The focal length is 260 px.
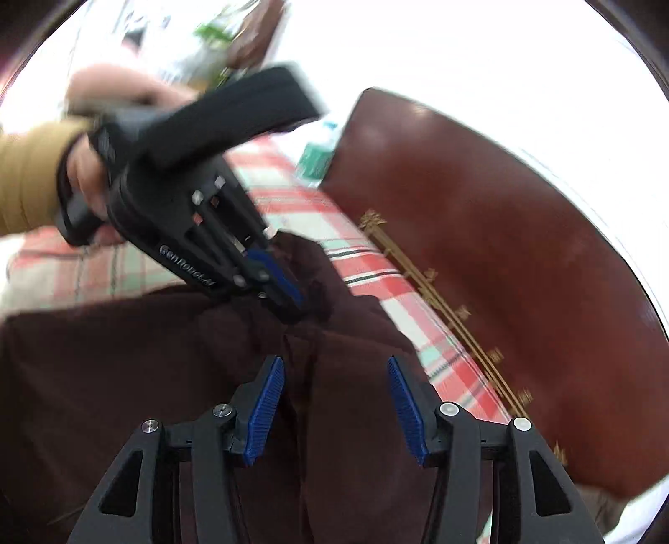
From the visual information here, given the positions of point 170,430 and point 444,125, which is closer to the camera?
point 170,430

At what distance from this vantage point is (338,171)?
517 millimetres

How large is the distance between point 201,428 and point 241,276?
98 mm

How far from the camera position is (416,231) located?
0.410 m

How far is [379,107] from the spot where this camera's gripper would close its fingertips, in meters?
0.489

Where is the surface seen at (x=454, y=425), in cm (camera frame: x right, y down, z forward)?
(3.7, 4.2, 6.5)

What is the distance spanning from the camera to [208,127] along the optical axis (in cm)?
8.5

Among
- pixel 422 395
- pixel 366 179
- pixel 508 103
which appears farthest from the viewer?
pixel 366 179

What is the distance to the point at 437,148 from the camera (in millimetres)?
346

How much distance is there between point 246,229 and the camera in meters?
0.146

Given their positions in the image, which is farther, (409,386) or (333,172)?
(333,172)

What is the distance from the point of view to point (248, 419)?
0.073 metres

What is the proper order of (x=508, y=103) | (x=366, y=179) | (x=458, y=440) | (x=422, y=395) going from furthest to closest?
(x=366, y=179), (x=508, y=103), (x=422, y=395), (x=458, y=440)

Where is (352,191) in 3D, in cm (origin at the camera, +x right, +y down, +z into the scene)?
(3.8, -20.0, 49.9)

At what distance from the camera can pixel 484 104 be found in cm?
27.1

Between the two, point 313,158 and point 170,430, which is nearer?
point 170,430

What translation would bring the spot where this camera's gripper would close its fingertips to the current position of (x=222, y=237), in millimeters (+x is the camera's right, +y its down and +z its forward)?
(-63, -66, 2)

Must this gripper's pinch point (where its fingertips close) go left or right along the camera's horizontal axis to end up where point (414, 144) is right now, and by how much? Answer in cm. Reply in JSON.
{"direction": "right", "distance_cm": 13.5}

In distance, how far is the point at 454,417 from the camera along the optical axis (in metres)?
0.068

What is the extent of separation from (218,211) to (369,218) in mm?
380

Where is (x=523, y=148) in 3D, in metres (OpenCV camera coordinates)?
(0.269, -0.200, 0.251)

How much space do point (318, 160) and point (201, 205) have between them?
18.70 inches

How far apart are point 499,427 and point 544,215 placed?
31.7cm

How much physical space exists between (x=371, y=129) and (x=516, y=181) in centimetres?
29.2

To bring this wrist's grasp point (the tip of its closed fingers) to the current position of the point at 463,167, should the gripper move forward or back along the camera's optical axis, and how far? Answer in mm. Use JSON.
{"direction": "forward", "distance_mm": 192}

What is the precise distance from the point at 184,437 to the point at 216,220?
114 mm

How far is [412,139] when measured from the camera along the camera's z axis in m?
0.374
